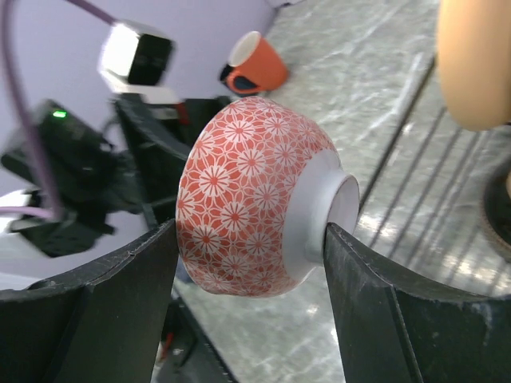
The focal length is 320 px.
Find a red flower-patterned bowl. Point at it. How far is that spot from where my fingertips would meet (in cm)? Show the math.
Where the fingertips would meet: at (250, 228), depth ≈ 14.9 cm
Red flower-patterned bowl: at (265, 183), depth ≈ 12.8 cm
Ahead = object depth - fingertip depth = 12.8 - 14.9 = -2.1 cm
Right of the fingertips ≈ 0.7 cm
Down from the fingertips ≈ -2.1 cm
Straight-line distance = sqrt(ahead^2 + right^2 + down^2) = sqrt((-2.1)^2 + 0.7^2 + (-2.1)^2) = 3.1 cm
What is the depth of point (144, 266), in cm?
10.0
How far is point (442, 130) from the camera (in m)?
0.38
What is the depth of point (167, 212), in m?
0.22
